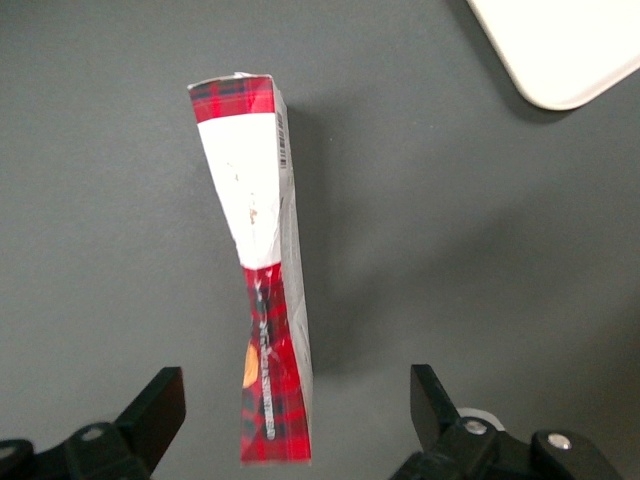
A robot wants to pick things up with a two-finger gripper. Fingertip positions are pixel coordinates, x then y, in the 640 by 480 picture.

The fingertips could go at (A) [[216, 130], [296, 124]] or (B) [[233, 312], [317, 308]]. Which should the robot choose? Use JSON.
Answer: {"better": "B", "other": "finger_hits_object"}

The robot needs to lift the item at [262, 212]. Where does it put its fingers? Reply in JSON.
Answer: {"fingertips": [[234, 279], [310, 273]]}

